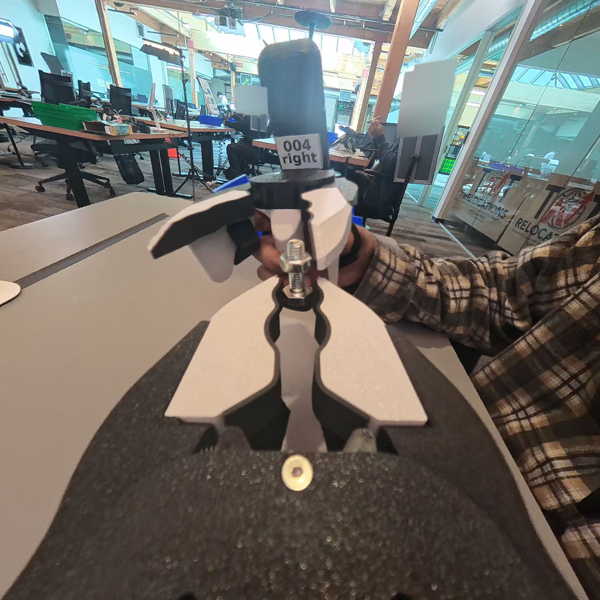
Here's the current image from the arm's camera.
measured depth of the spot at pixel column 490, row 71 (m) = 3.6
depth at the spot at pixel column 340, row 290 (m) = 0.1
depth order the spot at pixel column 16, row 55 vs the spot at pixel column 564, row 215 - farther = spot at pixel column 16, row 55
the spot at pixel column 213, row 374 / the spot at pixel column 306, row 143 distance (m) = 0.2
the spot at pixel column 306, row 143 depth (from camera) (m) = 0.2
depth gap the spot at pixel column 563, row 217 vs the spot at pixel column 213, row 374 (m) = 2.0
the spot at pixel column 340, row 290–the spot at pixel column 563, row 217 distance (m) = 3.0
